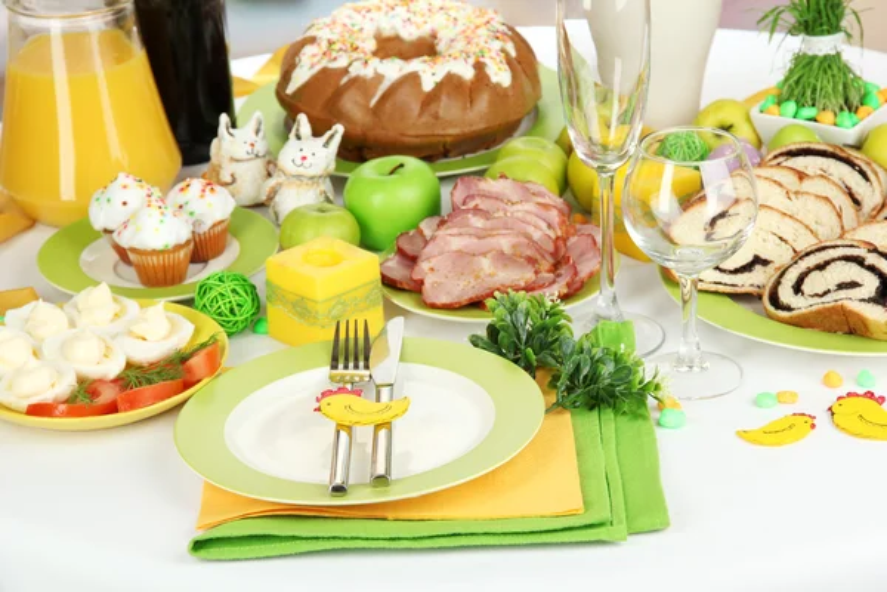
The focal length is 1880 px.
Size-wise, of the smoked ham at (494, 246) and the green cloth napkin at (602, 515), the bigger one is the green cloth napkin.
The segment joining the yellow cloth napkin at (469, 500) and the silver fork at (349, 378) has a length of 146mm.
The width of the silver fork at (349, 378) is 23mm.
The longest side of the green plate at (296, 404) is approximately 215mm.
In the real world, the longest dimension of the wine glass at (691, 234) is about 161mm.
